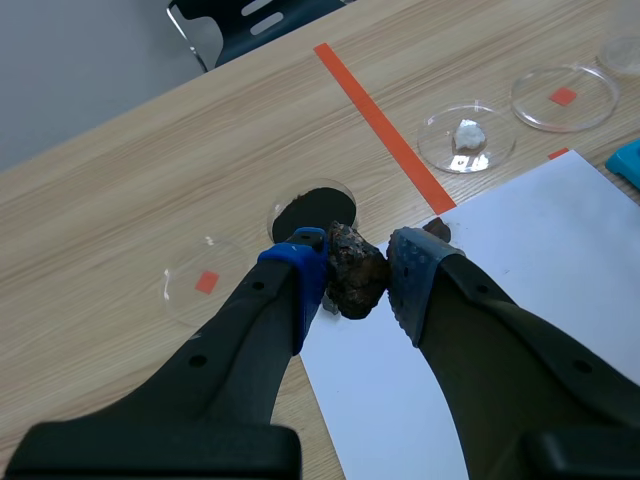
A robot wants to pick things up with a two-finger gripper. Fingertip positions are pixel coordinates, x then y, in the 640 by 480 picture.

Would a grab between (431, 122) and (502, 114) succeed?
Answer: No

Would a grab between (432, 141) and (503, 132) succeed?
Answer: Yes

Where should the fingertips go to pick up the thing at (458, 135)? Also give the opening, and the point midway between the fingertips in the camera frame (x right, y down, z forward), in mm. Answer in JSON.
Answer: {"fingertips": [[443, 137], [496, 137]], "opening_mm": 49, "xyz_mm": [143, -107, 383]}

